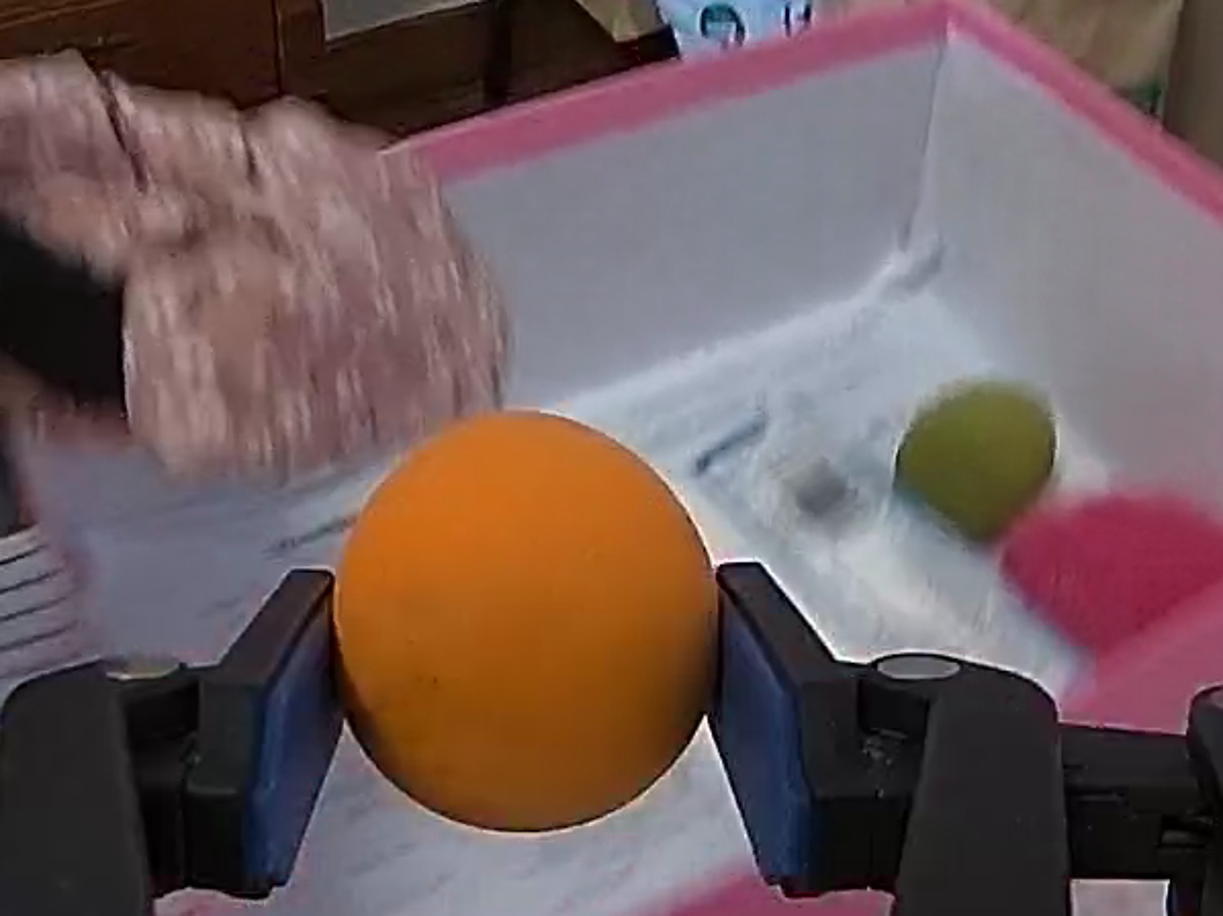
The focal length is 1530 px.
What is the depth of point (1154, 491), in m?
0.400
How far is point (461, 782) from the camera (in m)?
0.133
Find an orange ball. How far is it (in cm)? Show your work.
Pixel: (522, 585)
Opposite edges: (525, 414), (525, 831)
Size in pixels = 831 - 414 = 417 px
Physical size ≈ 3.9 cm
Depth = focal length × physical size / size in pixels = 1530 × 3.9 / 417 = 14.3 cm
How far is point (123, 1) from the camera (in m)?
1.145
